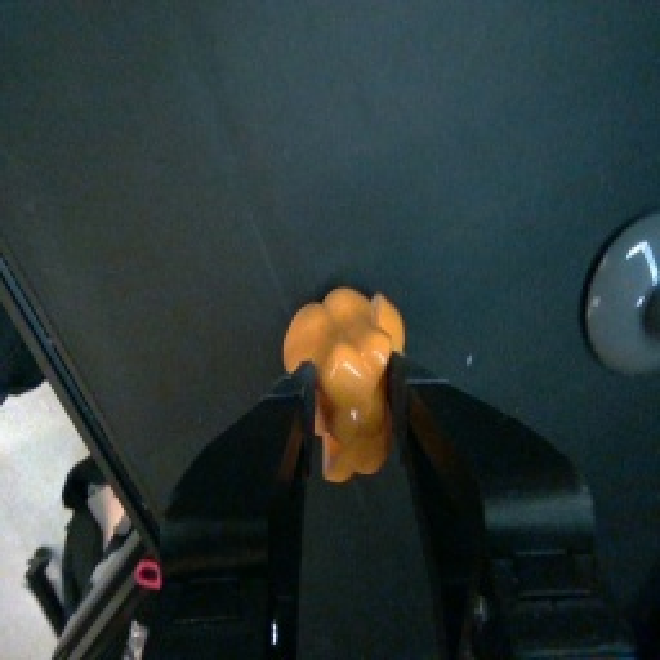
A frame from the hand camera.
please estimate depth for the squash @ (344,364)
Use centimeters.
The squash @ (344,364) is at a depth of 12.9cm.
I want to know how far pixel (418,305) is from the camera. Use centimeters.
In this image, the depth of pixel (418,305) is roughly 18.1cm.
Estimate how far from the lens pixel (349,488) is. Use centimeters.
The z-distance from the camera to pixel (349,488) is 20.8cm.
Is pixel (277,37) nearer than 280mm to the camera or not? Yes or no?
Yes
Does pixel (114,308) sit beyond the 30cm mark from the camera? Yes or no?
No
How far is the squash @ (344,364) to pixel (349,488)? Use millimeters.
The 3D distance between the squash @ (344,364) and pixel (349,488) comes to 95mm.
